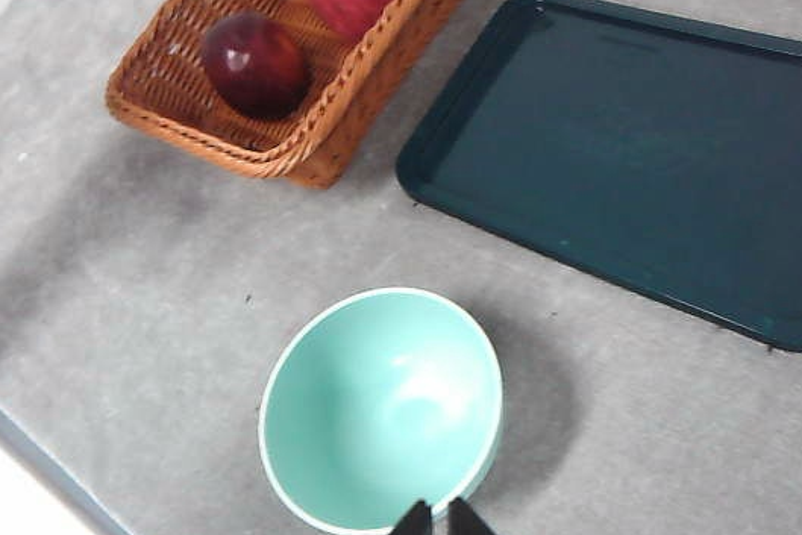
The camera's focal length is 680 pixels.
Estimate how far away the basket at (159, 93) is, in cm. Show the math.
True span ~ 19.2 cm
Opposite edges: (106, 91), (393, 91)
Apparent span = 393 - 106 = 287 px
Depth = focal length * true span / apparent span = 680 * 19.2 / 287 = 45.5 cm
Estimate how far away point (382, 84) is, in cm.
43.8
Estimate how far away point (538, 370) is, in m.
0.353
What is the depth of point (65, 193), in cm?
53.8
